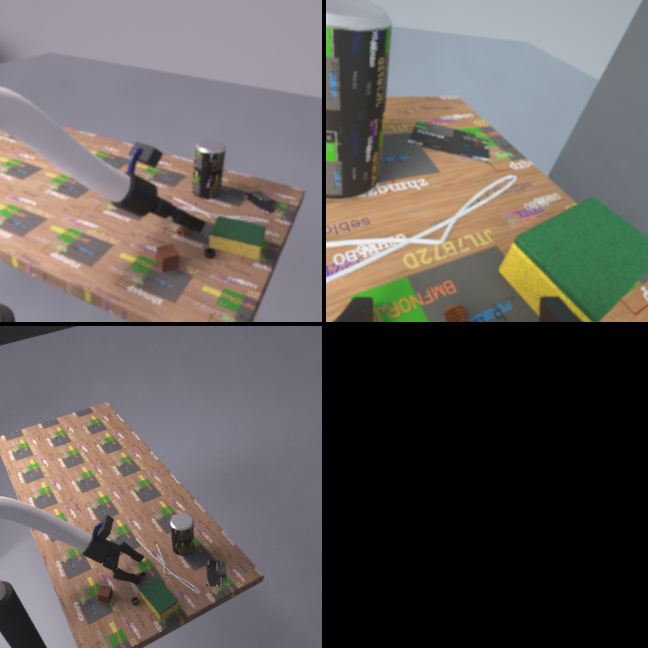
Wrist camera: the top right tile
left/right + up/down from the gripper axis to the can @ (331, 91)
In inches, please. left 2.7 and up 4.6
Quick sanity check: is the card @ (450, 141) closer than 10 in to the end effector tips? (Y/N) Y
How far off are the gripper fingertips from the sponge @ (581, 259) in inches? Just the number. 3.3
Give me the range from the camera to the can @ (331, 91). In inches, please. Just the number. 6.3
